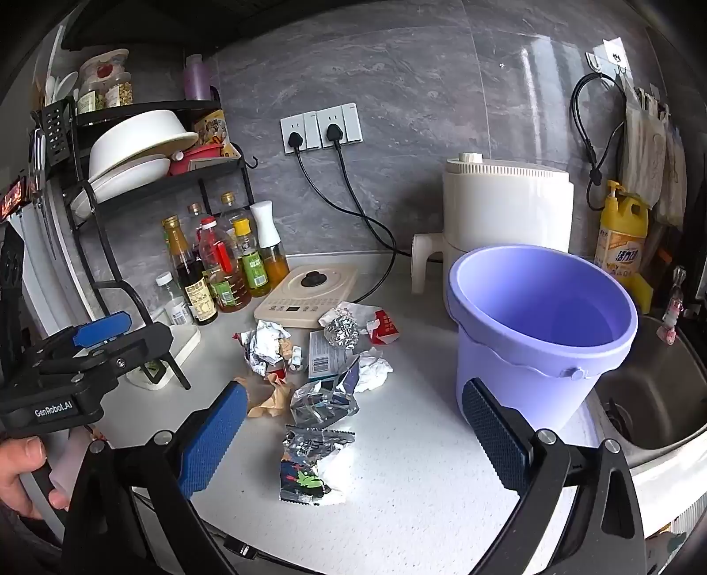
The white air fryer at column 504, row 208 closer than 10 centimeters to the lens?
no
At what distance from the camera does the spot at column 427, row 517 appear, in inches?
7.4 inches
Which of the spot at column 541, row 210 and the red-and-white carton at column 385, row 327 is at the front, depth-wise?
the spot at column 541, row 210
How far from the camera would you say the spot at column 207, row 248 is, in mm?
506 millimeters
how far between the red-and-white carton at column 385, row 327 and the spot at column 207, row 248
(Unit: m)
0.398 meters
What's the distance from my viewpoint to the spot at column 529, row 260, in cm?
27.1 centimeters
